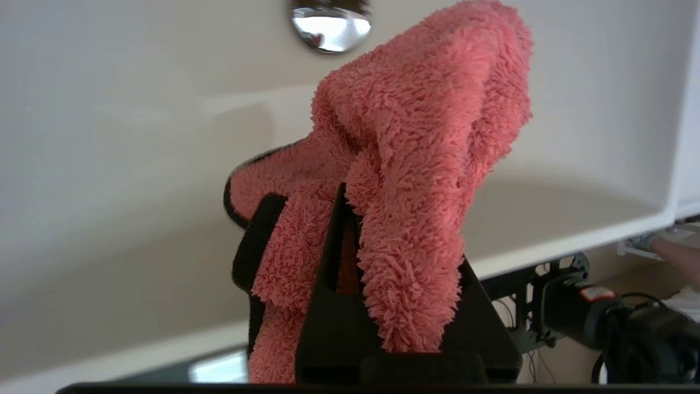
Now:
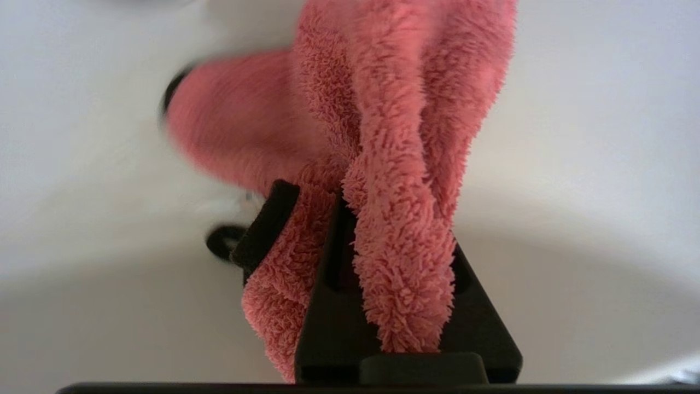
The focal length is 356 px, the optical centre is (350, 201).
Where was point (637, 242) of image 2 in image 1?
[600, 182]
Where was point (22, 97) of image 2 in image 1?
[268, 104]
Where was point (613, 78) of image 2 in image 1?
[563, 93]
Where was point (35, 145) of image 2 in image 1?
[269, 129]
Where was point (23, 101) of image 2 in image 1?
[268, 106]
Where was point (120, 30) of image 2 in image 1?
[317, 72]
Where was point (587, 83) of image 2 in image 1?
[550, 97]
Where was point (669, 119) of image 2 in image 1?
[597, 111]
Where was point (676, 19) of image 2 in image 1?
[585, 62]
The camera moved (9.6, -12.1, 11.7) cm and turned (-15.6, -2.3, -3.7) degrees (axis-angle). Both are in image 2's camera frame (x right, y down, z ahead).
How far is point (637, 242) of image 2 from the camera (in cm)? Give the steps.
In image 1: (600, 182)
Lens distortion: small
Without the rotation = (600, 182) rotated by (15.6, 2.3, 3.7) degrees = (639, 97)
Shift in y = 97 - 242 = -145 px
Pixels from centre = 97 - 201 = -104 px
Depth = (focal length · move down - pixels from centre · move ahead) / shift = (356 · (-12.1) - (-104) · 11.7) / (-145) = (-4307.6 - (-1216.8)) / (-145) = -3090.8 / (-145) = 21.3 cm
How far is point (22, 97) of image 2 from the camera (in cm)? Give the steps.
In image 1: (268, 104)
Lens distortion: small
Without the rotation = (268, 104) rotated by (15.6, 2.3, 3.7) degrees = (284, -16)
Shift in x = 284 - 22 = 262 px
Pixels from centre = 284 - 350 = -66 px
Depth = (focal length · move right - pixels from centre · move ahead) / shift = (356 · 9.6 - (-66) · 11.7) / 262 = (3417.6 - (-772.2)) / 262 = 4189.8 / 262 = 16.0 cm
